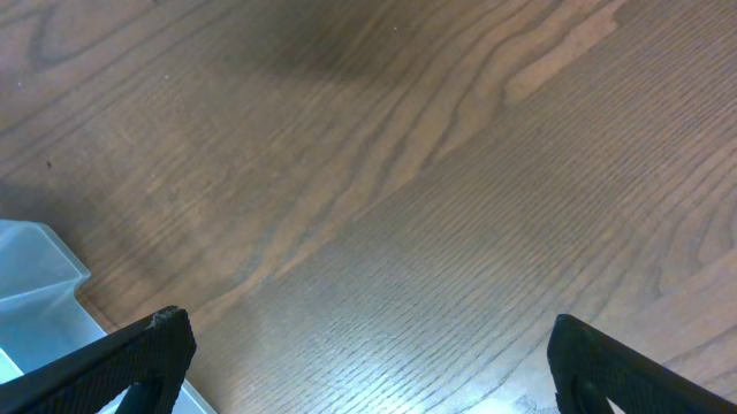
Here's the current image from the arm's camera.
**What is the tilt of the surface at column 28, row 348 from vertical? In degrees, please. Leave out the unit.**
10

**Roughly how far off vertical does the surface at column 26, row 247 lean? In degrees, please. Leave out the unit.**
71

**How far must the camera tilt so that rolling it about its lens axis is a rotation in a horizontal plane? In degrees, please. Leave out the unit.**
3

